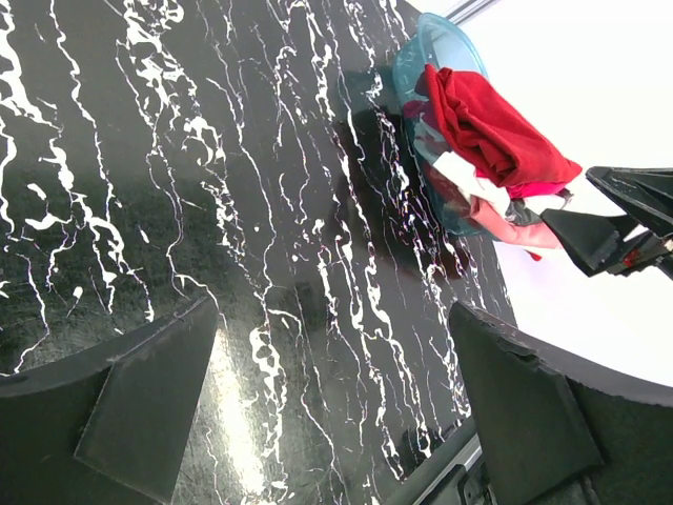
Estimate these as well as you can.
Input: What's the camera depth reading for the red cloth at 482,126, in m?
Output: 0.507m
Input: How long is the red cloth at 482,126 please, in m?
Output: 0.256m
